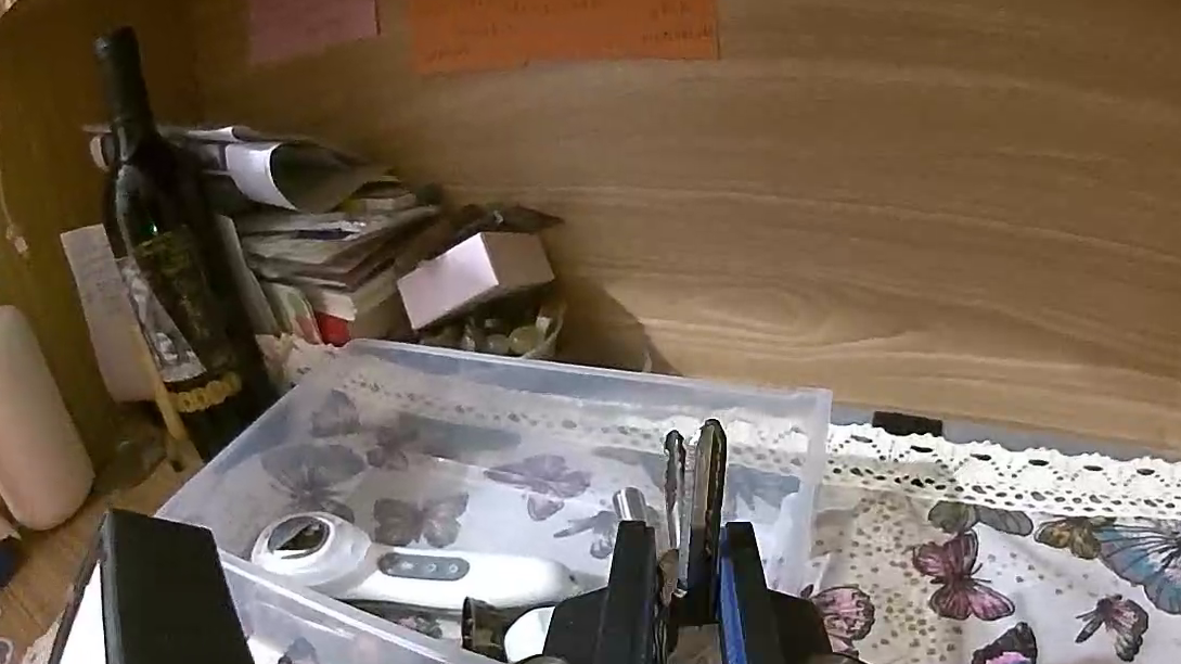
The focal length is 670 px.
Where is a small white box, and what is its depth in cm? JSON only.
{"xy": [486, 267], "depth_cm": 36.5}
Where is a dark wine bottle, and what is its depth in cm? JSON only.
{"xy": [208, 360], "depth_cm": 33.5}
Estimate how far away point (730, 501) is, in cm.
33.0
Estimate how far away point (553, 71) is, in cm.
36.5
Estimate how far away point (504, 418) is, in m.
0.376
